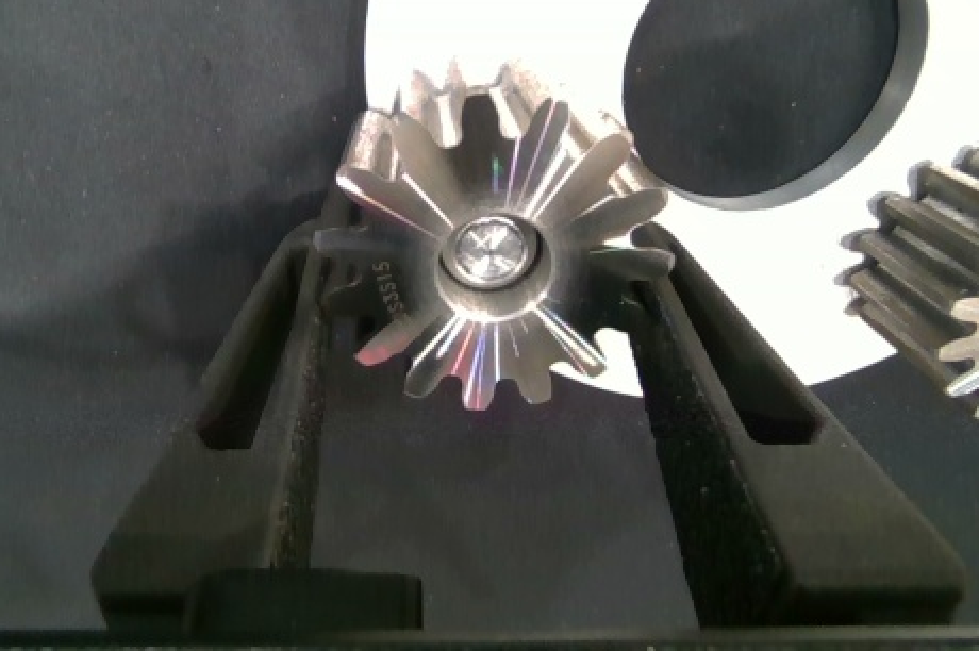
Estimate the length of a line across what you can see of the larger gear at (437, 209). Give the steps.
Actual span: about 4.4 cm
Edge pixels: (347, 150), (600, 315)
Span in the image = sqrt((600 - 347)^2 + (315 - 150)^2) = 302 px
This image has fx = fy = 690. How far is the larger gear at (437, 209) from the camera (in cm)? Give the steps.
Depth = focal length * actual span / span in the image = 690 * 4.4 / 302 = 10.1 cm
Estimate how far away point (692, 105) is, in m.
0.122
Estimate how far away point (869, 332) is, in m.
0.140
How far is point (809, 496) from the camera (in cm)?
7.0
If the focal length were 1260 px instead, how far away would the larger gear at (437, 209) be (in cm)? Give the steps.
Depth = focal length * actual span / span in the image = 1260 * 4.4 / 302 = 18.4 cm
